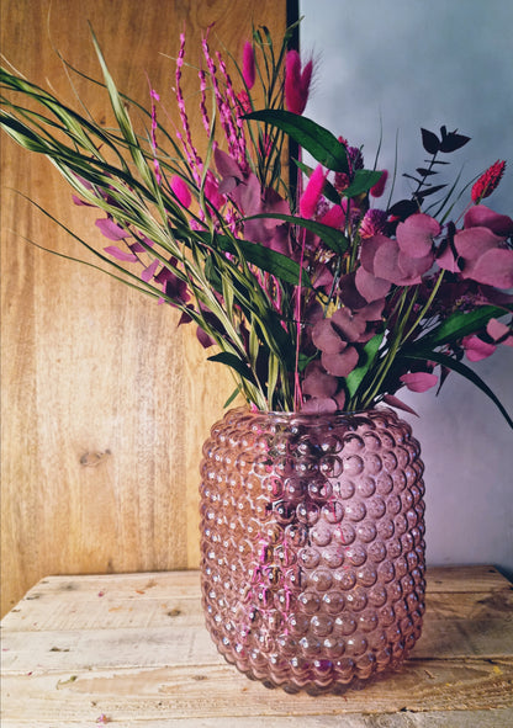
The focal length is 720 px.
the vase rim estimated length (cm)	12.7
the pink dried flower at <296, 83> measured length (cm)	4.3
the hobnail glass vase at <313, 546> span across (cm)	17.0
